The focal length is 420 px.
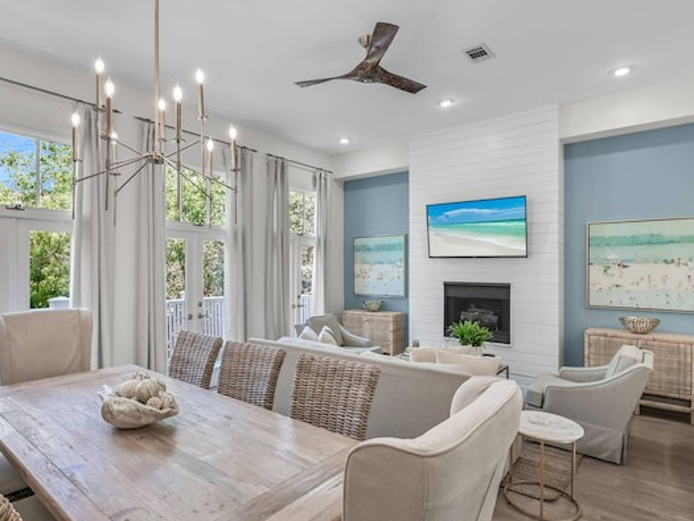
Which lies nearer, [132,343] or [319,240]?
[132,343]

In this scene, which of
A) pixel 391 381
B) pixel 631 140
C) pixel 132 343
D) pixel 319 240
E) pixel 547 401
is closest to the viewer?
pixel 391 381

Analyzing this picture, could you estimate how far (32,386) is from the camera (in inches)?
90.0

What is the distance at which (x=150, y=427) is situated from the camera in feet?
5.69

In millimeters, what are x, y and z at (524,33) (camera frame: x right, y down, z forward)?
(1337, -1720, 3280)

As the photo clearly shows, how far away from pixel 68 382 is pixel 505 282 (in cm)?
451

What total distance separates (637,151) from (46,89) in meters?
5.78

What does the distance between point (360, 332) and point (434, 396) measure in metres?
3.73

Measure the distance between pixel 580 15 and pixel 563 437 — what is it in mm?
2828

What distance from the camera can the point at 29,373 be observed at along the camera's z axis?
2.61 meters

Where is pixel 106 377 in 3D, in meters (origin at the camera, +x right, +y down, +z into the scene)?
(-1.49, 0.72, 2.51)

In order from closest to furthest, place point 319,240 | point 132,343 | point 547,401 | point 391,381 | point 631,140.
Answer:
point 391,381 < point 547,401 < point 132,343 < point 631,140 < point 319,240

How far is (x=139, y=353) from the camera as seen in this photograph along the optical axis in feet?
12.8

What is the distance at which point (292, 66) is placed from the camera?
3.69 m

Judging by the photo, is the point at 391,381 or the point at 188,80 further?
the point at 188,80

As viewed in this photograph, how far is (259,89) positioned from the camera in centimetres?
414

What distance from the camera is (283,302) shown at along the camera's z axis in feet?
18.1

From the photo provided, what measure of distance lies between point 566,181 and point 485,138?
41.6 inches

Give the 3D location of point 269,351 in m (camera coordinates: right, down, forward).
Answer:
(-0.43, 0.49, 2.27)

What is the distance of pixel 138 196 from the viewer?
3.99 m

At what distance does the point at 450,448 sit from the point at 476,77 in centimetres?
396

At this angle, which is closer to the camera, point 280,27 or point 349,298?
point 280,27

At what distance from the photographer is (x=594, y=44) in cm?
348
